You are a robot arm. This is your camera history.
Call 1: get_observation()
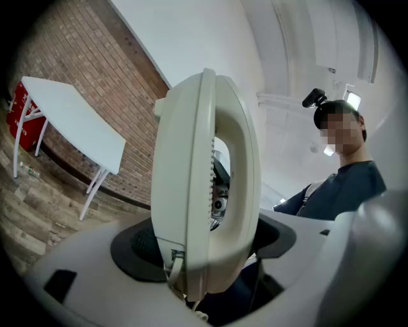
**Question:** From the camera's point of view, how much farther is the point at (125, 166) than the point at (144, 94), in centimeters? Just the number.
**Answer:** 20.6

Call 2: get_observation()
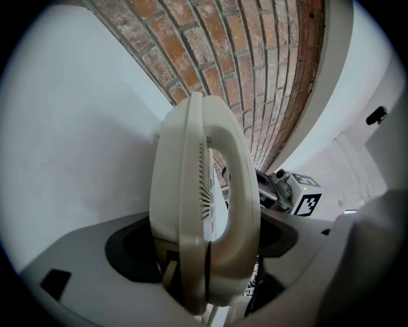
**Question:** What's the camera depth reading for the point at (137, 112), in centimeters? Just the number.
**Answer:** 15.1

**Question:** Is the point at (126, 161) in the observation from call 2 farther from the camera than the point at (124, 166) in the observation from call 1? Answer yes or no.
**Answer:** No

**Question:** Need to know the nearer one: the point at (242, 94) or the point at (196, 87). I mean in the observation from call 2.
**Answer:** point at (196, 87)

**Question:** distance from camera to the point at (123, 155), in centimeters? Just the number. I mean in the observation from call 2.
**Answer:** 11.6

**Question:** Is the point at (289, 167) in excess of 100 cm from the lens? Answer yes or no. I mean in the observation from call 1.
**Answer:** Yes

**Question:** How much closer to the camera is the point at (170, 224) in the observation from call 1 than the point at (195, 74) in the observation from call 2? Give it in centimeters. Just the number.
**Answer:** 16.3

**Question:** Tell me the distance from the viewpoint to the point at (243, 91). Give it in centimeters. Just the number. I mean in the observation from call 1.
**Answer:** 121.1

